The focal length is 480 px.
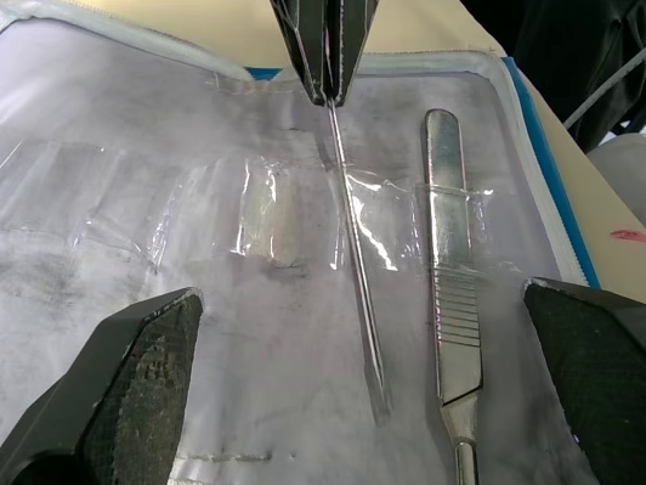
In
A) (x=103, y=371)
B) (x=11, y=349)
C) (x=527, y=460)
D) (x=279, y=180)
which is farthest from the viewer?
(x=279, y=180)

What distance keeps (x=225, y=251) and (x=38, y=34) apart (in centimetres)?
13.9

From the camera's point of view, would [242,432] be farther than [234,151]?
No

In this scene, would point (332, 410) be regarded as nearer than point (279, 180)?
Yes

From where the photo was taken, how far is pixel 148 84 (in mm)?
178

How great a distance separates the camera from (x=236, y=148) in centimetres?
15.5

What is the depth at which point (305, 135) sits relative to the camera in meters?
0.157

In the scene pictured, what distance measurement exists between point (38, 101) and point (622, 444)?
193 millimetres

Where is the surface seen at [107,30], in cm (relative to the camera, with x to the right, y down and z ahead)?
(-8.6, -8.4, 19.0)

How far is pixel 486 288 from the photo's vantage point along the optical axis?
0.112m

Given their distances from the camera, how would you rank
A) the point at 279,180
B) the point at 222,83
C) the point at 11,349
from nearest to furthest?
the point at 11,349
the point at 279,180
the point at 222,83

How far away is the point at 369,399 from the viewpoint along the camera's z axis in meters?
0.096

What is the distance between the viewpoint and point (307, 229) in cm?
12.8

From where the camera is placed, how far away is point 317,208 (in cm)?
13.3

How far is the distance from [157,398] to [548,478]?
68 millimetres

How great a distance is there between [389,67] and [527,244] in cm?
9.1

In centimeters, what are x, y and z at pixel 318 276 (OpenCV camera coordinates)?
(-0.1, 0.8, 11.7)

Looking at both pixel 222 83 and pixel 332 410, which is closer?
pixel 332 410

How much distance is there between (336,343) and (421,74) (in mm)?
118

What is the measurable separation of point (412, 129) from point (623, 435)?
0.111 meters

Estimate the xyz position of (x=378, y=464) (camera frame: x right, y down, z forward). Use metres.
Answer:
(0.010, 0.041, 0.087)

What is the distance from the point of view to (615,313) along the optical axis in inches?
2.84

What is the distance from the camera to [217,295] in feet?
0.376
